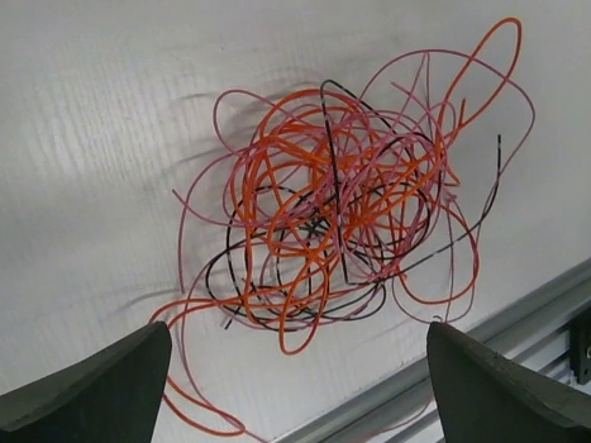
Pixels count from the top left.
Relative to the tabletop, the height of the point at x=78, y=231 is 0.0in.
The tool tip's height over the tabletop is 4.1in.
